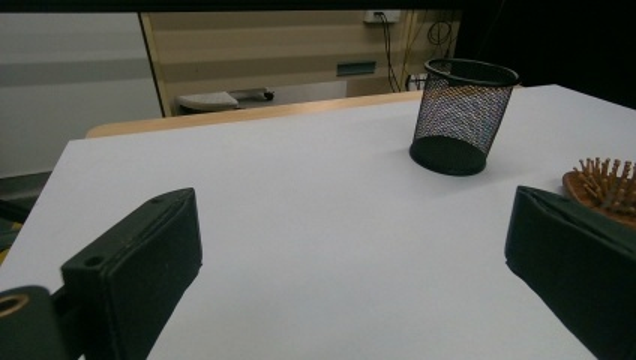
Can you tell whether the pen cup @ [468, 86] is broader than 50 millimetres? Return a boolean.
True
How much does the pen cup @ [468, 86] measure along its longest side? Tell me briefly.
Looks like 126 millimetres.
